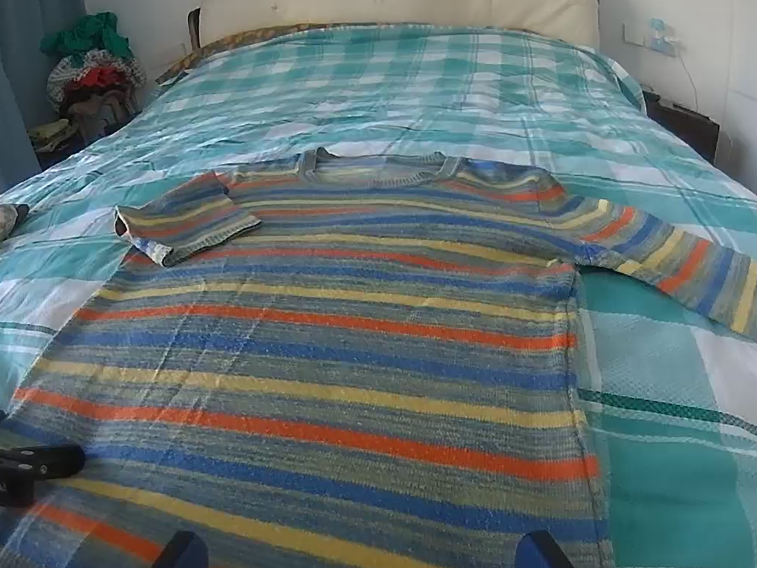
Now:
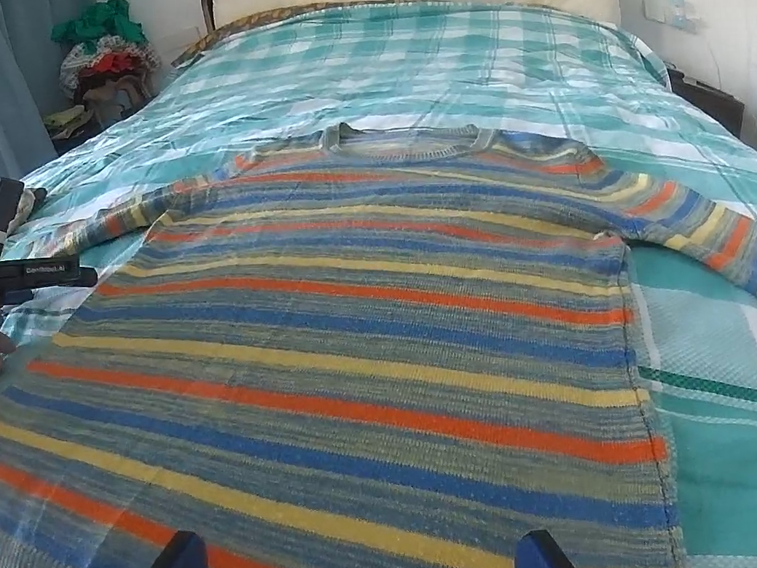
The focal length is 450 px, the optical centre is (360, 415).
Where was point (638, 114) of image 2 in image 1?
[607, 138]
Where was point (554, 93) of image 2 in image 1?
[525, 119]
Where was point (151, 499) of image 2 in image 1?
[124, 514]
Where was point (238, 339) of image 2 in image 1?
[202, 363]
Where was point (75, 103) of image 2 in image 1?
[60, 117]
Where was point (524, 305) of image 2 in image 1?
[470, 332]
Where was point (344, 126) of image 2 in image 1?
[321, 150]
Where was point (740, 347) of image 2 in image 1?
[687, 368]
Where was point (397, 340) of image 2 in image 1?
[347, 366]
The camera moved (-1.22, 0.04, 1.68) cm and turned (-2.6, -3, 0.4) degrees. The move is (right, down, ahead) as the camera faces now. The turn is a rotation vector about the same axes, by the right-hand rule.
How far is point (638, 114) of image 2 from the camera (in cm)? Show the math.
In image 1: (607, 138)
Lens distortion: too large to triangulate
Depth ~ 47.9 cm
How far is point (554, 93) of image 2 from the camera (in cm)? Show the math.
In image 1: (525, 119)
Lens distortion: too large to triangulate
Depth ~ 58.7 cm
